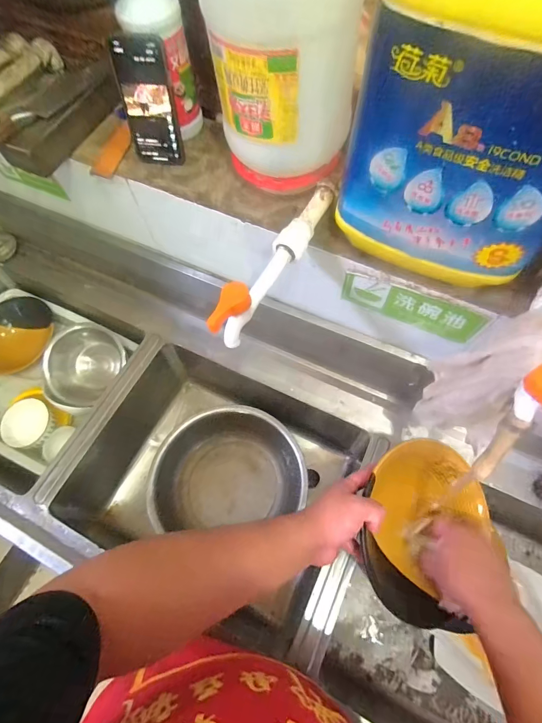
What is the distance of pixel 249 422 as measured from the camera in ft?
3.102

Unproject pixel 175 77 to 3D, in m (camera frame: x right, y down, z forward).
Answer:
(-0.138, -0.408, 0.513)

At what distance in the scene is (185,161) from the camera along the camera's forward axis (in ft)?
1.924

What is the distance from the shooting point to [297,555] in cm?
38.5

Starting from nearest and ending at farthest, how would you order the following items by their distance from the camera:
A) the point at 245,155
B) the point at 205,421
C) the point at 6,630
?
the point at 6,630, the point at 245,155, the point at 205,421

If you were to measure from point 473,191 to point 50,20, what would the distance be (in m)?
0.920

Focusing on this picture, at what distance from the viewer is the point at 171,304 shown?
0.852m

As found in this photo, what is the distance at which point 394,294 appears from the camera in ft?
1.692

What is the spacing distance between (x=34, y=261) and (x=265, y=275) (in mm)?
806

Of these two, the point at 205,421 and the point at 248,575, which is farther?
the point at 205,421

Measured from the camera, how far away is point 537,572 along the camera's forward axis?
29.32 inches

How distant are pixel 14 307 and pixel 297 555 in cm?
100.1

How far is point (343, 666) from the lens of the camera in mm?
711

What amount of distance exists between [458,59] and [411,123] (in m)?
0.054

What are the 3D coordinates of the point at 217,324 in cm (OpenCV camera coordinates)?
(-5.9, -4.1, 39.5)

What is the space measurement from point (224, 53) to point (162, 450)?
28.43 inches

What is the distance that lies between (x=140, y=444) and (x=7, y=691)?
68.6cm

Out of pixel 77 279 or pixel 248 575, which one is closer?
pixel 248 575

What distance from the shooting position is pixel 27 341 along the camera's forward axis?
948 millimetres

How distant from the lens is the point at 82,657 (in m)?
0.269

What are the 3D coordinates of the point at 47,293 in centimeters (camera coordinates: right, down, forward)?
(-62.1, -19.0, 99.0)

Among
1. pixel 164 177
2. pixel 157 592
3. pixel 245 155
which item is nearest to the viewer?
pixel 157 592

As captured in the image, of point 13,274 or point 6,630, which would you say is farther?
point 13,274
